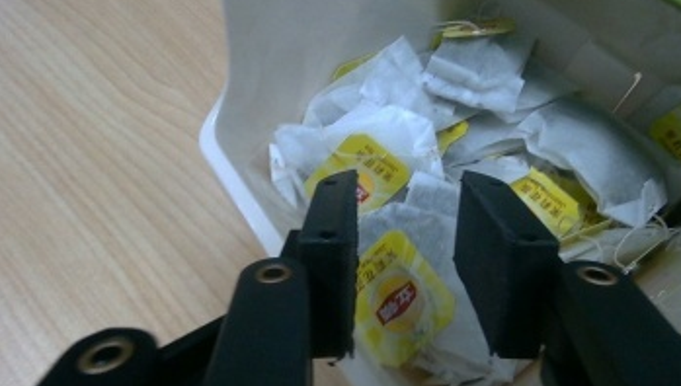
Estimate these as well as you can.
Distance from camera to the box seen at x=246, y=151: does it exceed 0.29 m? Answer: No.
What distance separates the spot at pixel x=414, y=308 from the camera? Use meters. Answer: About 0.123 m.
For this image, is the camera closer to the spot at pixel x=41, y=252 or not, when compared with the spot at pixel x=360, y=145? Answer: No.
